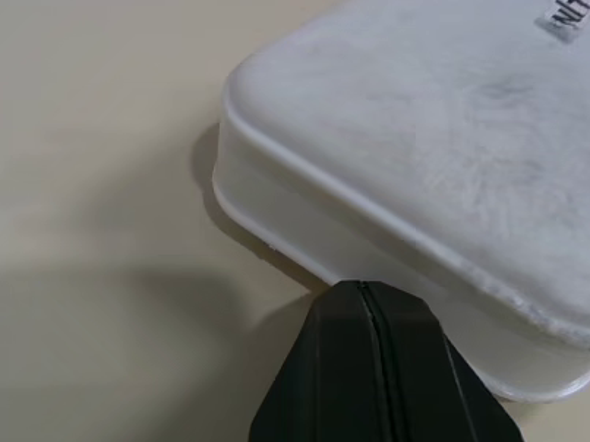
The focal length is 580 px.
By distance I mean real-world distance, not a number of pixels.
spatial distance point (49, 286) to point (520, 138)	92 mm
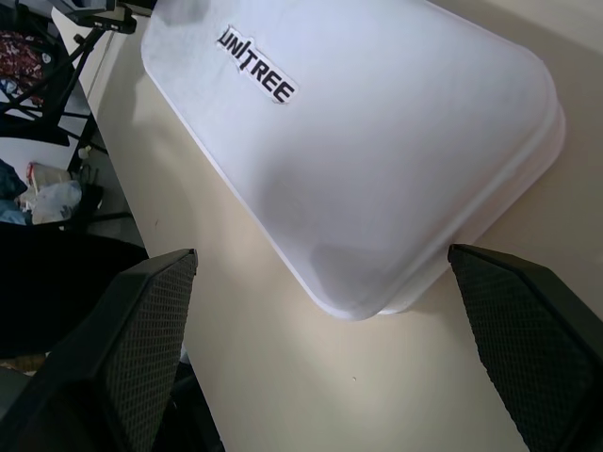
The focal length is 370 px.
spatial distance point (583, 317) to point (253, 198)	95 mm
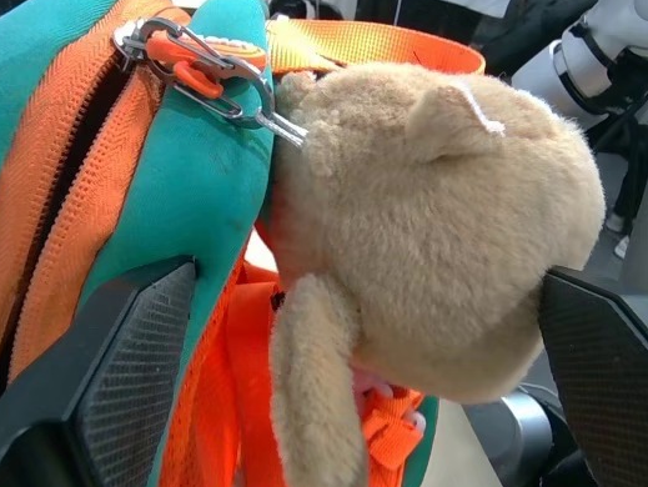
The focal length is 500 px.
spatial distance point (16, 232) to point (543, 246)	102 mm
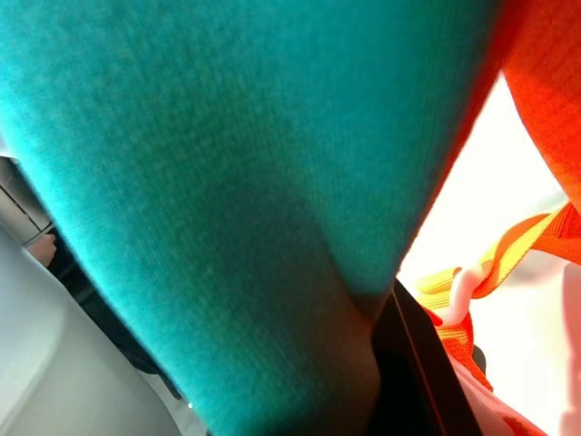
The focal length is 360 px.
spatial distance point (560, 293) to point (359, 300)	224 mm
